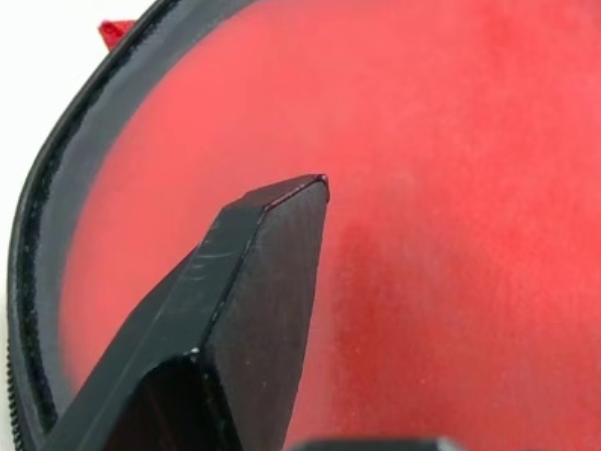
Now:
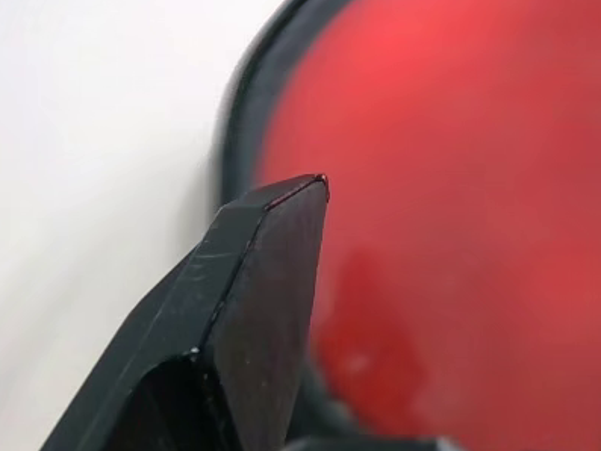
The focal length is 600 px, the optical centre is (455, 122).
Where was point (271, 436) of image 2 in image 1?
on the gripper
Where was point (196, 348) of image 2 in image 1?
on the gripper
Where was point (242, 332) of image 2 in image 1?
on the gripper
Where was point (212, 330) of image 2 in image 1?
on the gripper
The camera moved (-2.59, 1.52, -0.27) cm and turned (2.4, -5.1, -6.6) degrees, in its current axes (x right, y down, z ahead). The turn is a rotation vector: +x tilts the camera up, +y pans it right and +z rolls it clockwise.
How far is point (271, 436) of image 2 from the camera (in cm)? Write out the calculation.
Match in image 1: it moves with the camera, so can't triangulate
Estimated depth ≈ 7.0 cm
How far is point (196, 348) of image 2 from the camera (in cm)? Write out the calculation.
Match in image 1: it moves with the camera, so can't triangulate
Estimated depth ≈ 5.8 cm
